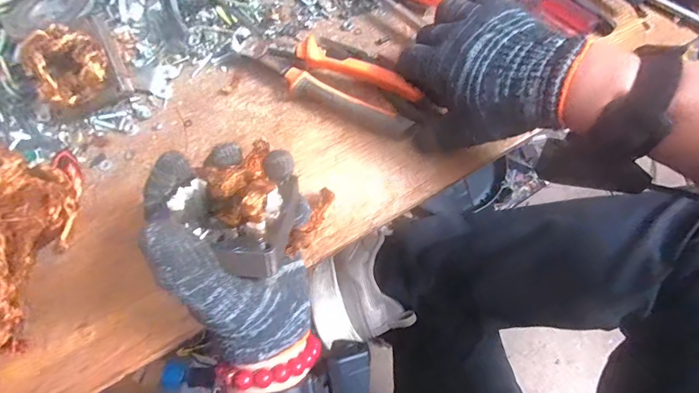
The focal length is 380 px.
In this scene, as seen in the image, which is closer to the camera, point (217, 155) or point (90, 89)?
point (217, 155)

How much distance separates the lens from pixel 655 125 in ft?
0.747

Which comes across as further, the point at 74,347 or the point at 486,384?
the point at 486,384

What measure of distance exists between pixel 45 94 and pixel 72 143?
4.7cm

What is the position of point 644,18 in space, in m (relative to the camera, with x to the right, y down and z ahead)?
(0.317, -0.192, 0.410)

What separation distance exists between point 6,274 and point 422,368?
0.385m

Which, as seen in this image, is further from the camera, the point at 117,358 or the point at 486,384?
the point at 486,384

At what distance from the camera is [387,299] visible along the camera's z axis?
0.438 m

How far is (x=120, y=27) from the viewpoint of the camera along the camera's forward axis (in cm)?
40.9

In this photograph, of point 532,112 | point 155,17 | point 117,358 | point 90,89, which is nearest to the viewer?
point 532,112

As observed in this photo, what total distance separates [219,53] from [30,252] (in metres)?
0.246

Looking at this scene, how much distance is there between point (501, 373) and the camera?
0.423 m

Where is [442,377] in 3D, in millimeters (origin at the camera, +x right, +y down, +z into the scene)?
(100, 194, 410)

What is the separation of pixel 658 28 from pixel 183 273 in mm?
516

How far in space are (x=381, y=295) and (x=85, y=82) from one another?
35.9 centimetres

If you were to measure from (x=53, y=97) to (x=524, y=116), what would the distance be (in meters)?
0.393

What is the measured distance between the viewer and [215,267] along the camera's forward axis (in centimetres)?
21.4

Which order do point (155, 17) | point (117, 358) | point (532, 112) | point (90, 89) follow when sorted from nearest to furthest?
point (532, 112) → point (117, 358) → point (90, 89) → point (155, 17)

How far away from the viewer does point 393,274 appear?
0.445 meters

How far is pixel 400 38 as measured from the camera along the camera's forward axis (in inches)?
16.02

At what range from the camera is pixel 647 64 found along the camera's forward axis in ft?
0.768

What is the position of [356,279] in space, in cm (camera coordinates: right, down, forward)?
(0.8, 9.8, 44.9)

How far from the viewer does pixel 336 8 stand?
421 millimetres
